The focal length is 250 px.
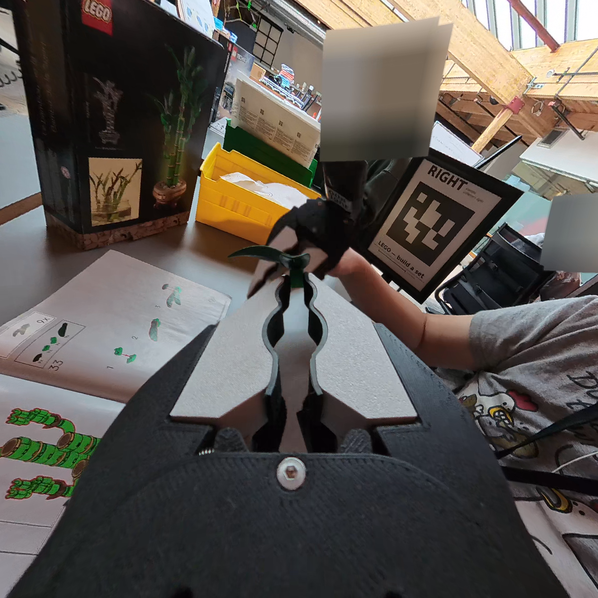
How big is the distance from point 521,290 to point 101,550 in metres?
2.010

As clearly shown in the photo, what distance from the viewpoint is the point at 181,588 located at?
0.038 metres

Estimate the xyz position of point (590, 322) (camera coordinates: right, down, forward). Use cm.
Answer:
(40.0, 3.2, 34.5)

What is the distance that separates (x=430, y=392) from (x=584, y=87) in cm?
718.9

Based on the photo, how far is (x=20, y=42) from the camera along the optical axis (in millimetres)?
218

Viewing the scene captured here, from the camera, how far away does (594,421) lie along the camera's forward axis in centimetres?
28.6

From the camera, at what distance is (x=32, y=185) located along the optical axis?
0.362 metres

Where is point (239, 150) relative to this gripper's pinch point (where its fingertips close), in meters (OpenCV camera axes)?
(-0.174, -0.423, 0.586)

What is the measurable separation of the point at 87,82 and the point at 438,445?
36.4 centimetres

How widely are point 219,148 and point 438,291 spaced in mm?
1987

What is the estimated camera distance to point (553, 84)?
15.084 feet

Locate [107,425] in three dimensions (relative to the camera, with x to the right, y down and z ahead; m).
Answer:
(-0.159, 0.105, 0.208)

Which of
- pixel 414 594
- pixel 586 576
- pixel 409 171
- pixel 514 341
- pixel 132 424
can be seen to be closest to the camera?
pixel 414 594

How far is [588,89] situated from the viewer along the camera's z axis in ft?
13.467

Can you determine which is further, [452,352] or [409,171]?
[409,171]

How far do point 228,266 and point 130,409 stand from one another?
0.396m

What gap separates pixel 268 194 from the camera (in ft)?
1.841

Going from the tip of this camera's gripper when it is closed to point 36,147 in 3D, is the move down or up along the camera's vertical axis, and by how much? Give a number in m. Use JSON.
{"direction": "up", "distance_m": 0.147}

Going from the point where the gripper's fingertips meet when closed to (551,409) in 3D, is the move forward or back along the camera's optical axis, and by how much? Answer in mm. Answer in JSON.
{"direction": "forward", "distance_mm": 164}

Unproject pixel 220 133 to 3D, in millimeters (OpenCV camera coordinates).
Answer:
(-294, -618, 934)

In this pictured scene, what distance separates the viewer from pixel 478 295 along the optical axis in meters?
1.759

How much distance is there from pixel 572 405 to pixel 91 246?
634 millimetres

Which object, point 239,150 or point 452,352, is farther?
point 239,150

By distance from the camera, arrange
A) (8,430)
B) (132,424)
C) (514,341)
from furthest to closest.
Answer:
(514,341) → (8,430) → (132,424)

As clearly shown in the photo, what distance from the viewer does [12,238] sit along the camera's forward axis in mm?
291

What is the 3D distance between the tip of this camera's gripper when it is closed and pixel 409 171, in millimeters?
633

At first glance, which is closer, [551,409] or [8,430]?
[8,430]
